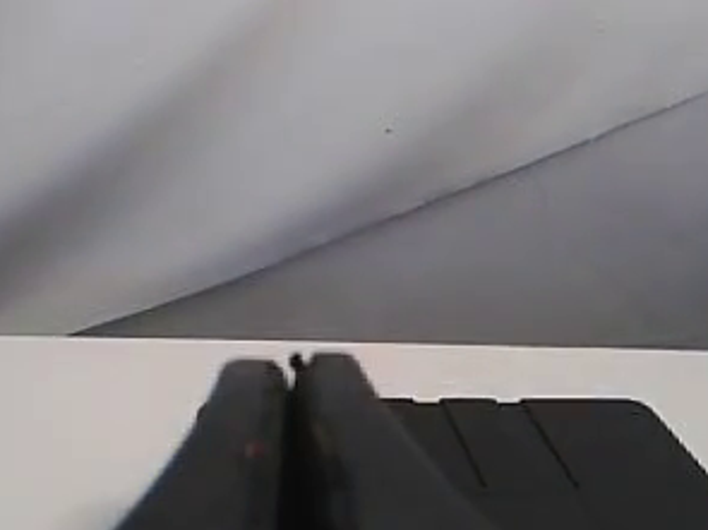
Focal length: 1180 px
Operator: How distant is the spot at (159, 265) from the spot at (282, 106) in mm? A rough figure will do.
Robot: about 168 mm
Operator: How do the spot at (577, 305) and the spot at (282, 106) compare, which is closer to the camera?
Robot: the spot at (282, 106)
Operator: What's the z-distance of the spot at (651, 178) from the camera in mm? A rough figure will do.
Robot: about 1047 mm
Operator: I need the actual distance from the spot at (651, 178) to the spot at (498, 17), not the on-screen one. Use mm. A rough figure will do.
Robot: about 209 mm
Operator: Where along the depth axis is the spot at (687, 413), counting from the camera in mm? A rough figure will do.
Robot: about 681 mm
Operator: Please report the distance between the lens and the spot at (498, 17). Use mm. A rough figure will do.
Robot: about 958 mm
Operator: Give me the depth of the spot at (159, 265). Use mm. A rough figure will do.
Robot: about 975 mm
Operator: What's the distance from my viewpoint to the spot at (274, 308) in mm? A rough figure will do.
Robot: about 1023 mm
